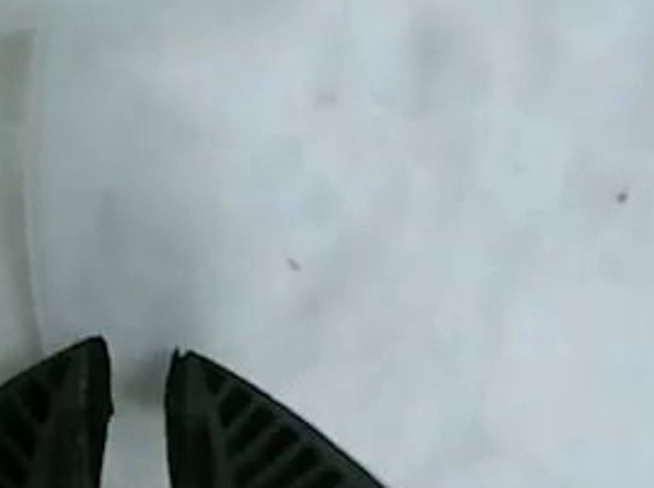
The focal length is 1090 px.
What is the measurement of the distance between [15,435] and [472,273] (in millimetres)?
57

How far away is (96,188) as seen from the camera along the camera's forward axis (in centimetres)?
12.2

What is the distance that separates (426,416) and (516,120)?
0.125 ft

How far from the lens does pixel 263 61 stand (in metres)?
0.121

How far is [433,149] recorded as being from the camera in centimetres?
12.7

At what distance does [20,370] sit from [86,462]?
0.018 m

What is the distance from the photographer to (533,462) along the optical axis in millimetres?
142

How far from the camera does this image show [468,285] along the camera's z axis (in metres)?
0.133

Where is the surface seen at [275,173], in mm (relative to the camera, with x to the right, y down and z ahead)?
(-6, -8, 125)

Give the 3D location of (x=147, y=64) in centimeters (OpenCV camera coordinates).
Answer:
(-2.0, -2.0, 11.9)

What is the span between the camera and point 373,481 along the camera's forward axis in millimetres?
107

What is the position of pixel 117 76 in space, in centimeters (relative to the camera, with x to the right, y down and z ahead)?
(-2.3, -1.8, 11.9)

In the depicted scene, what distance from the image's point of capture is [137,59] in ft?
0.389

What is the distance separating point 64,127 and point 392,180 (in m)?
0.038

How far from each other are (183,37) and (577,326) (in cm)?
5.9

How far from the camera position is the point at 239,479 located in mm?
108

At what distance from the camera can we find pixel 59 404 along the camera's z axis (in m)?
0.113
